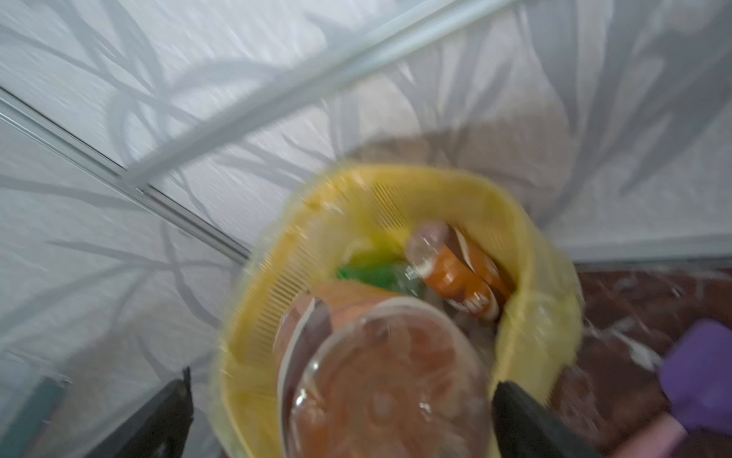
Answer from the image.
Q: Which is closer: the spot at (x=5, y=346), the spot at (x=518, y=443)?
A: Going with the spot at (x=518, y=443).
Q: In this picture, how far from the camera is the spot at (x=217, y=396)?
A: Roughly 268 millimetres from the viewpoint.
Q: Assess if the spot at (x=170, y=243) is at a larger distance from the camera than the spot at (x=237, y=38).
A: Yes.
